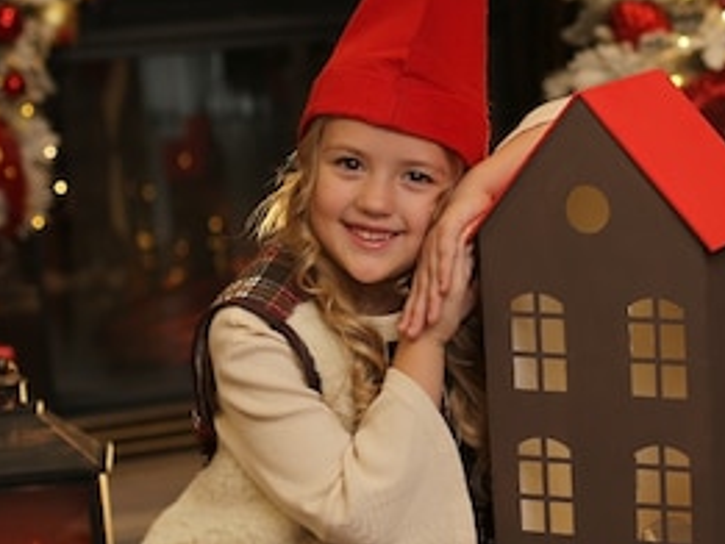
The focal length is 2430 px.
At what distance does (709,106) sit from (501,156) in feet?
5.35

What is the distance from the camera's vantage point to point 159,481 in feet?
13.6

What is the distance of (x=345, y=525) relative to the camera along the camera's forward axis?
2438mm

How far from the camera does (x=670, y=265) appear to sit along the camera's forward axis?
2.34 meters

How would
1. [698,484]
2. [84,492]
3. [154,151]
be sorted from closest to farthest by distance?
[698,484]
[84,492]
[154,151]

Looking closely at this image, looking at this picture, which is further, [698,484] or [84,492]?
[84,492]

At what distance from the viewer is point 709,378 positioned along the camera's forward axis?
232 cm

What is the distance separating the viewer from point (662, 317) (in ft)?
7.72

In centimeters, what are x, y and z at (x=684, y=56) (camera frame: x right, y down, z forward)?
(54, -36, 410)

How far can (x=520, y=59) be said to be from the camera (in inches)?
189

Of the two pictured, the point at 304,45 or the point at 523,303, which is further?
the point at 304,45

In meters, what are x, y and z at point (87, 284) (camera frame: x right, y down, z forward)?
(-0.51, 0.02, 4.60)

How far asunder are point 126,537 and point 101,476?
2.89 feet

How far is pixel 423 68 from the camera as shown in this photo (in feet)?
8.20

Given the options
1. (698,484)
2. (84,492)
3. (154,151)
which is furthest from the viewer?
(154,151)

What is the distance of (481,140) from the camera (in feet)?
8.41

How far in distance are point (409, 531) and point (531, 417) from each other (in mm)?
171

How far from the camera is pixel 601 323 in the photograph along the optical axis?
7.82 ft

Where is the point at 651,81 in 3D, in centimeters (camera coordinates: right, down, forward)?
(29, -19, 242)

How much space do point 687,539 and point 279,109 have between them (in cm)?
247

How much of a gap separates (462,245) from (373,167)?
5.4 inches

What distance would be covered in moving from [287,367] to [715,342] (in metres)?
0.46

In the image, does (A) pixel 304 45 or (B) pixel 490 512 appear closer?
(B) pixel 490 512
